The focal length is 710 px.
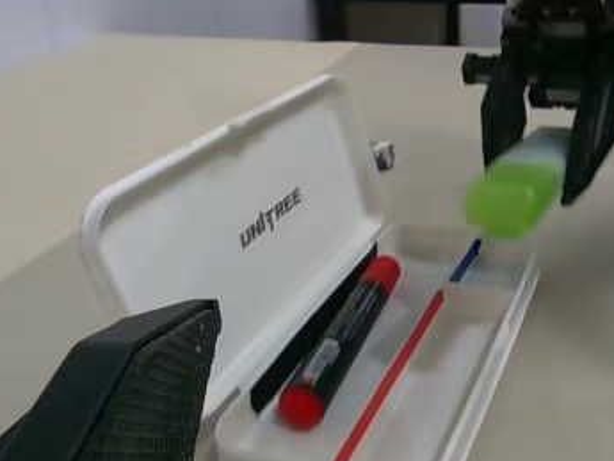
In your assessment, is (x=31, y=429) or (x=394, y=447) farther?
(x=394, y=447)

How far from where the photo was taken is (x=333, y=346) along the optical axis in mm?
288

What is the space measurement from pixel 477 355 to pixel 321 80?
15.5 cm

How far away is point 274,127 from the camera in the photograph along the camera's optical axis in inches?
12.44

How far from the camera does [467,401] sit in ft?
0.86

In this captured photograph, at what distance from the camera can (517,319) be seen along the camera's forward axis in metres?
0.30

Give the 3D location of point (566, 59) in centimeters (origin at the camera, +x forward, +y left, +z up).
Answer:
(30.1, -11.5, 7.6)

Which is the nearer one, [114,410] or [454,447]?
[114,410]

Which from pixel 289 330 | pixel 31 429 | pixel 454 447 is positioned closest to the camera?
pixel 31 429

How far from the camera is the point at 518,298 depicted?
1.012 ft

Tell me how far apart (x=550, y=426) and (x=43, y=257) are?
0.30 meters

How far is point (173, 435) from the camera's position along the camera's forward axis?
0.09m

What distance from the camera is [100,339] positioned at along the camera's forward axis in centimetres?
8.3

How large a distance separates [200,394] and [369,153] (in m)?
0.29

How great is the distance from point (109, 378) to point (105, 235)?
0.17 meters

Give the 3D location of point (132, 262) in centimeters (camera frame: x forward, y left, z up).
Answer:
(24.1, 5.7, -1.1)

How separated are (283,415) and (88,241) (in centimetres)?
9.8

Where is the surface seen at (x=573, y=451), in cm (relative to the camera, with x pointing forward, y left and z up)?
(23.4, -9.5, -7.9)

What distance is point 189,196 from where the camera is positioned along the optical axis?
267mm

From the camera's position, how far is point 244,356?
28.2cm

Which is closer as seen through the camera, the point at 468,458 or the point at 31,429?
the point at 31,429

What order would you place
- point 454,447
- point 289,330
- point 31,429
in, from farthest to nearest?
point 289,330 > point 454,447 > point 31,429

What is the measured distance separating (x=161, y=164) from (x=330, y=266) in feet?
0.37
